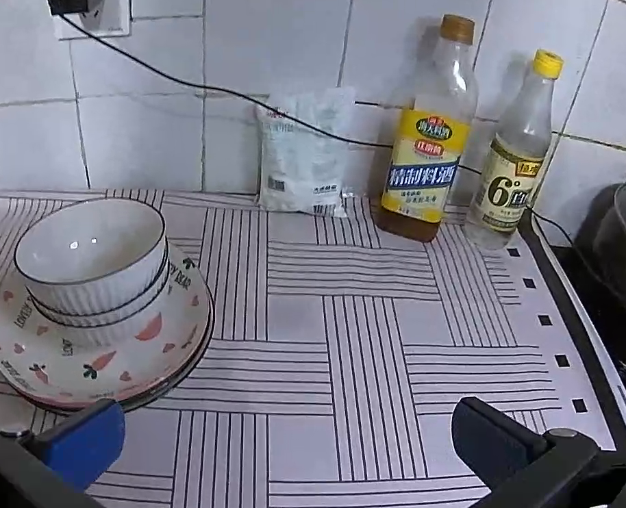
the surface at 281,194 camera distance:
584 mm
camera depth of the surface at 151,325:
410 mm
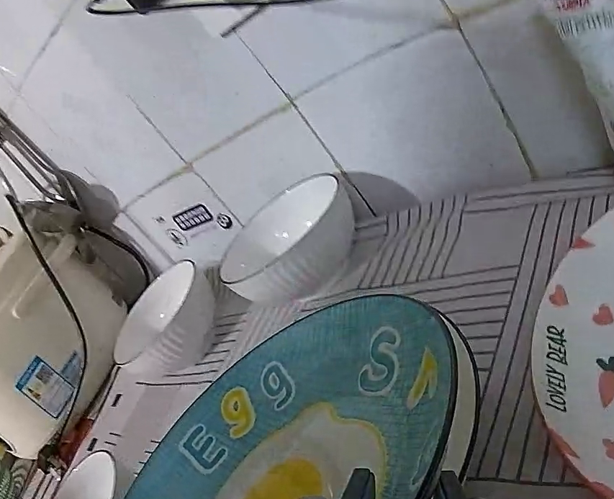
the surface at 558,437 camera distance:
173 mm
camera depth of the surface at 137,38:
442 mm
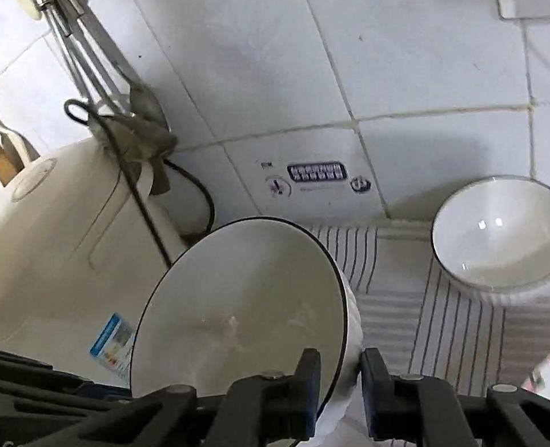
the surface at 446,188 camera distance:
378 mm
camera depth of the surface at 83,163:
370 mm
